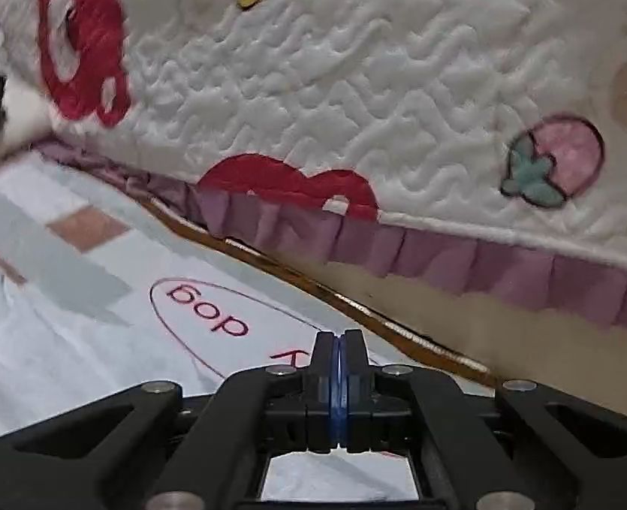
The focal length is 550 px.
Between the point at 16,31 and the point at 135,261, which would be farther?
the point at 16,31

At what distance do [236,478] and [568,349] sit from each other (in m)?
0.395

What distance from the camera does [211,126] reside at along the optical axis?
1.686ft

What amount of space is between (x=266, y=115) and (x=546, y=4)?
0.825ft

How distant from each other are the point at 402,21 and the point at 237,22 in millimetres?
157

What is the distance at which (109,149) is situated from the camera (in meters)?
0.607

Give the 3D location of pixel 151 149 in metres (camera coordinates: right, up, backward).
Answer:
(-0.171, 0.109, -0.565)

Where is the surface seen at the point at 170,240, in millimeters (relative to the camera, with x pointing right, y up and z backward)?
(-140, 13, -535)

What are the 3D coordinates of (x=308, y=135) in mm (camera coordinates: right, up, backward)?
(-4, 99, -459)

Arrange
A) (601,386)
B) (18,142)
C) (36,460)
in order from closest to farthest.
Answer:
1. (36,460)
2. (601,386)
3. (18,142)

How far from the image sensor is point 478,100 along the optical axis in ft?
1.223

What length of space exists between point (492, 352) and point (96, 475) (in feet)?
1.385

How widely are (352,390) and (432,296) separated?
0.362m

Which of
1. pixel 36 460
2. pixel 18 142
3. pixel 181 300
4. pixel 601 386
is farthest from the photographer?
pixel 18 142

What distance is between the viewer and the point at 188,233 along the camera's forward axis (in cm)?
55.1

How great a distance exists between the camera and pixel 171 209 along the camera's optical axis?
1.894ft

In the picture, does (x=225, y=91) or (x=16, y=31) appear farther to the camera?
(x=16, y=31)

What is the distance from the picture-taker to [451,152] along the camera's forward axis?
0.398 m

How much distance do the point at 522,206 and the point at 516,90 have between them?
0.083 meters

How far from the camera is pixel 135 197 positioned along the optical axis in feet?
1.934

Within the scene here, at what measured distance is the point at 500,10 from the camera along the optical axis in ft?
1.117

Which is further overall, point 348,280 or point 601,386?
point 348,280

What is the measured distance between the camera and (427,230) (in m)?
0.430
